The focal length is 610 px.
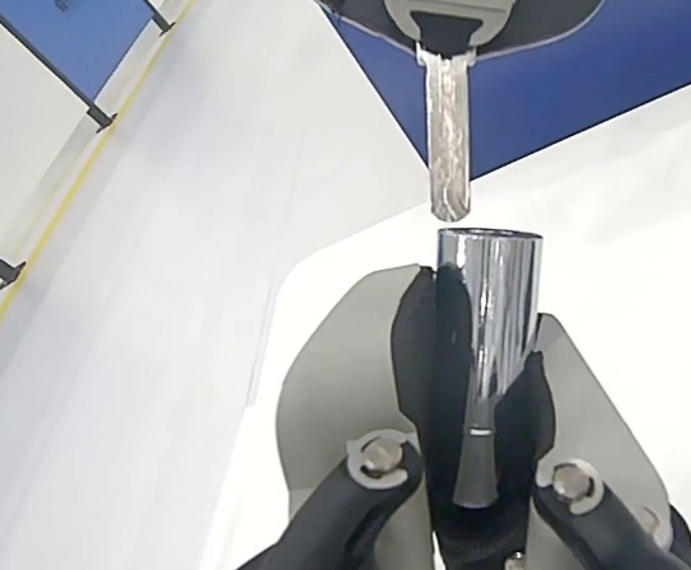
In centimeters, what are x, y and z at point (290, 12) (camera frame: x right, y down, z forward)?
(-31.4, -161.9, 386.5)

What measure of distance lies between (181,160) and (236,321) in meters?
1.506

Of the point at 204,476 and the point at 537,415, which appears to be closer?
the point at 537,415

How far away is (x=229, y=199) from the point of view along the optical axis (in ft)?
8.575

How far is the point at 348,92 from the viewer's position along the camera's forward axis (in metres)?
2.641

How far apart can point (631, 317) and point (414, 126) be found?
377mm

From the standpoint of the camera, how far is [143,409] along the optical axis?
1.992 m

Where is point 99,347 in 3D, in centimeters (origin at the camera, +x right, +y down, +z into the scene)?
(-88.7, 23.5, 244.6)

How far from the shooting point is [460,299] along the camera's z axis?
0.110 meters

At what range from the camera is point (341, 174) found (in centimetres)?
221.6

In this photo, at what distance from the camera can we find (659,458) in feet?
1.133

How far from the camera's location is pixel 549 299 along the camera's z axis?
1.597 feet

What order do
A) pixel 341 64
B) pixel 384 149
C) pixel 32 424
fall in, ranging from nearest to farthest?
pixel 384 149 < pixel 32 424 < pixel 341 64

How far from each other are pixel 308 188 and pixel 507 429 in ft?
7.261

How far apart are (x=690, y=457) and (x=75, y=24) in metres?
5.176

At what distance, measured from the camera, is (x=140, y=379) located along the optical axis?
2.110 meters

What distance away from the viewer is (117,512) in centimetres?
173.5

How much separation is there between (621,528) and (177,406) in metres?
1.912

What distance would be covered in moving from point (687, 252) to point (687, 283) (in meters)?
0.031

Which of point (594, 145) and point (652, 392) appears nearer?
point (652, 392)

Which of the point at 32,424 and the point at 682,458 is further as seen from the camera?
the point at 32,424

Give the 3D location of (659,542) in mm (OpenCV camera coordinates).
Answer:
(42, 35, 73)

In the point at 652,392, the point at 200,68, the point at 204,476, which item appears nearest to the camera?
the point at 652,392
